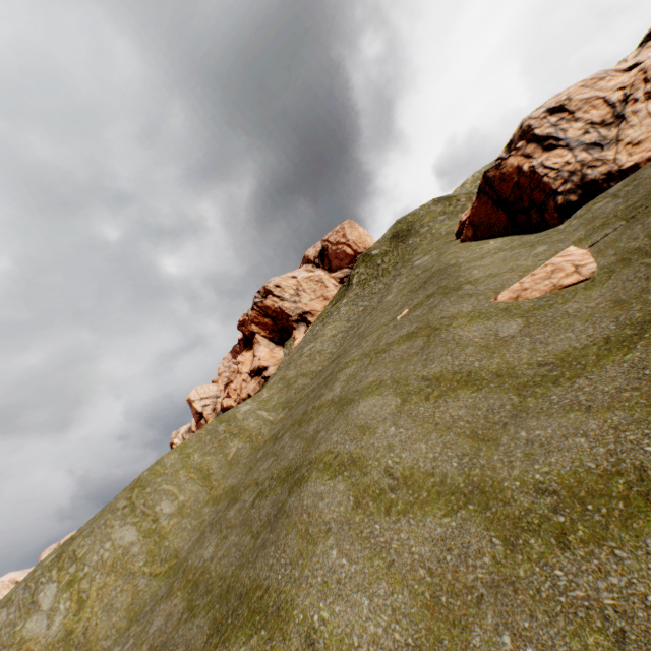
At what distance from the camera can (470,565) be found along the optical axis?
4.79 meters

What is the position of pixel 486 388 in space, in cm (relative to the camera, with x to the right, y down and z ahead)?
(398, 155, 804)

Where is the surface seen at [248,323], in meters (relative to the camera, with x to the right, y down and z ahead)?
(-12.31, -0.24, 52.16)

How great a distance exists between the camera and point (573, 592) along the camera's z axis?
3.72m

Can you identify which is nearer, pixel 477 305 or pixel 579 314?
pixel 579 314

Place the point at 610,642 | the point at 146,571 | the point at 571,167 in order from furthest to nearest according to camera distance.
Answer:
1. the point at 571,167
2. the point at 146,571
3. the point at 610,642

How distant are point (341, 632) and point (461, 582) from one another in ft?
6.52

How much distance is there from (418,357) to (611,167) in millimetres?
11851

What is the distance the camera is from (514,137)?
20547 mm

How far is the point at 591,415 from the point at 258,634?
6.85 meters

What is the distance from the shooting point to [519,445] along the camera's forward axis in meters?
6.02

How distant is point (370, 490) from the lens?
7.23 metres

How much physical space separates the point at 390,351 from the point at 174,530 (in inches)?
511

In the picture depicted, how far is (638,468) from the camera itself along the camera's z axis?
4230mm

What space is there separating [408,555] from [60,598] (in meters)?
15.8

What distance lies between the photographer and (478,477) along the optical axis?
19.8 feet

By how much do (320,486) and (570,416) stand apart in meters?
5.61

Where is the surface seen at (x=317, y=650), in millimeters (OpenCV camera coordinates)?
(-114, 4871, 4879)

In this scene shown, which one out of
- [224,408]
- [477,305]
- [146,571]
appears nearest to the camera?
[477,305]

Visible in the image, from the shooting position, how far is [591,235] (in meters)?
10.8

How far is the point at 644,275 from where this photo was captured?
709 cm

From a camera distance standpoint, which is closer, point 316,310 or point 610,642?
point 610,642

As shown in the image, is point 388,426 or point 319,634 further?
point 388,426
